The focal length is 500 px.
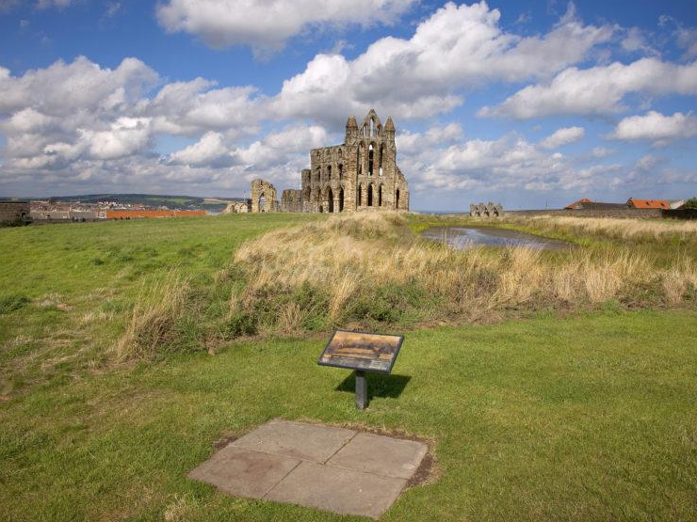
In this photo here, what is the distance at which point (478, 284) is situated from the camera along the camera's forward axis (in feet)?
35.5

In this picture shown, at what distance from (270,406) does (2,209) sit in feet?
172

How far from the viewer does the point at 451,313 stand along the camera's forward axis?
9761 millimetres

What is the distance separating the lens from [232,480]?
13.6ft

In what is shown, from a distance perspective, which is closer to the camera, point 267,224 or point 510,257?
point 510,257

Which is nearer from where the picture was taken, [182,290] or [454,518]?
[454,518]

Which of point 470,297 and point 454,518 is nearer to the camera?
point 454,518

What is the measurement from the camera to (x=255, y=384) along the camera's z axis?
628 cm

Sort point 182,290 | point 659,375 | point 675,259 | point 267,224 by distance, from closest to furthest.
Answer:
point 659,375
point 182,290
point 675,259
point 267,224

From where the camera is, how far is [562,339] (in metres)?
8.22

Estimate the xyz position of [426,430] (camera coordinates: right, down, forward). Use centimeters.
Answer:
(77, 169, 501)

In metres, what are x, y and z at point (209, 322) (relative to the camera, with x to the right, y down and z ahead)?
(-2.22, 0.98, 7.93)

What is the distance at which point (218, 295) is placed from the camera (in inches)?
372

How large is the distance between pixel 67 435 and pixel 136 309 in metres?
2.70

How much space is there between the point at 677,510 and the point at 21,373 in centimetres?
707

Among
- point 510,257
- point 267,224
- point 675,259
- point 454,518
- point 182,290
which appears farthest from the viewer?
point 267,224

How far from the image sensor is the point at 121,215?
228ft

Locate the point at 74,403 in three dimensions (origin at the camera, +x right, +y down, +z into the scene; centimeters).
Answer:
(-311, 162, 559)

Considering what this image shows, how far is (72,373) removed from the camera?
640 centimetres

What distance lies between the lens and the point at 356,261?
11902 millimetres

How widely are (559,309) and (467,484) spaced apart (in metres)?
7.11

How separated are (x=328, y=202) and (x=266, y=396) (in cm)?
5292

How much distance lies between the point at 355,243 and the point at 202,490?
12.0m
